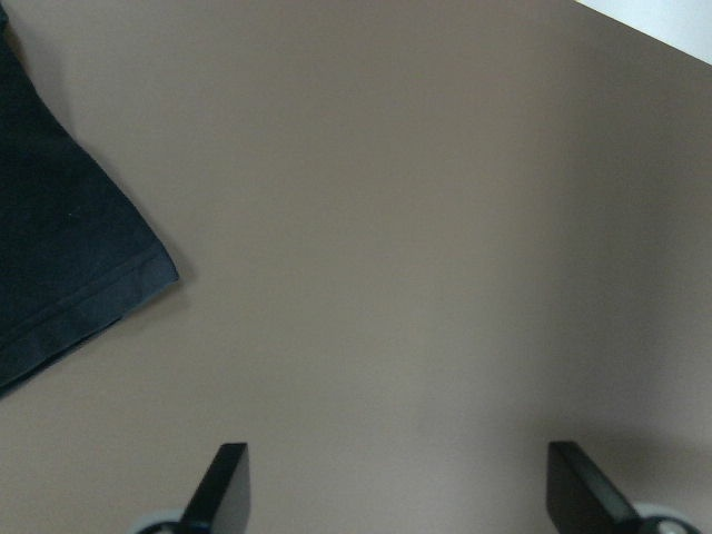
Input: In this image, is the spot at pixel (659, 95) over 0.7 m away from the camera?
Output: No
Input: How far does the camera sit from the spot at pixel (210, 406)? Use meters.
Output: Close to 0.273 m.
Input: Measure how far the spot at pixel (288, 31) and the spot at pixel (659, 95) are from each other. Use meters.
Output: ~0.306 m
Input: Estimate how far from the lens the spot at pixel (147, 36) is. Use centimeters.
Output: I'd estimate 31.2 cm.
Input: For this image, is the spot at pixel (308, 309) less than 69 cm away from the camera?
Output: Yes
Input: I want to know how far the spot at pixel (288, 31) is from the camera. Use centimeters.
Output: I'd say 33.7 cm.
